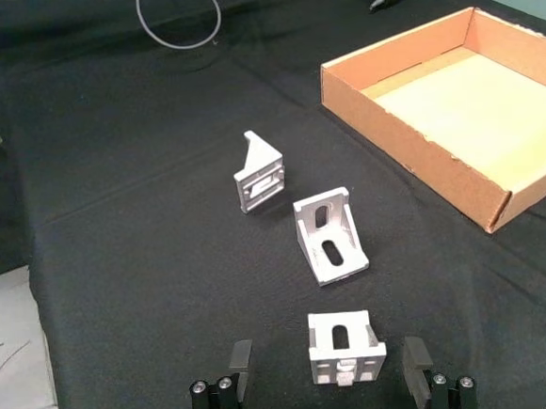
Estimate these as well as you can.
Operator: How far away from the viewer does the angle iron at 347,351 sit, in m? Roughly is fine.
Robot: about 0.17 m
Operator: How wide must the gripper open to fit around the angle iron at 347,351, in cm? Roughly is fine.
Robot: about 3 cm
